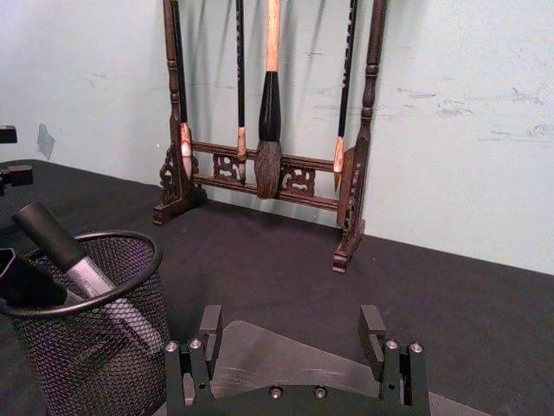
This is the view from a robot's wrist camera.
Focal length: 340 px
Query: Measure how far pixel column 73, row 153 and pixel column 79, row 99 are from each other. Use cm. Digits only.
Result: 12.2
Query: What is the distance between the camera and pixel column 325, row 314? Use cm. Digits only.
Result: 30.3
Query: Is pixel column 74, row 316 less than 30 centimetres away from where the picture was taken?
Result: Yep.
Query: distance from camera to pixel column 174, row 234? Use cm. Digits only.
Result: 43.7
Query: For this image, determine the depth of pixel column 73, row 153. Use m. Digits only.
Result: 0.691
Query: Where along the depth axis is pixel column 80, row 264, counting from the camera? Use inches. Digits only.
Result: 8.5
